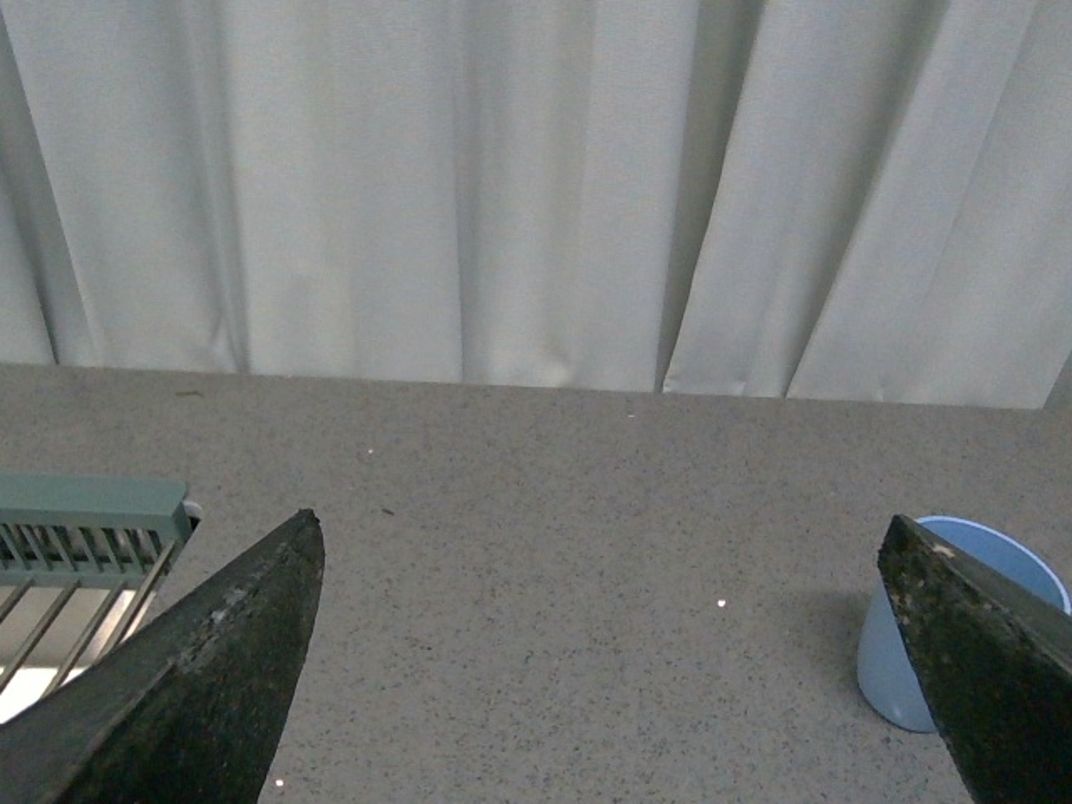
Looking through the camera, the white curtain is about 56.6 cm away.
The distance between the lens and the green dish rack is 47.7 cm.
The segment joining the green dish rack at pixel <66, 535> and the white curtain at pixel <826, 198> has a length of 65.2 cm.
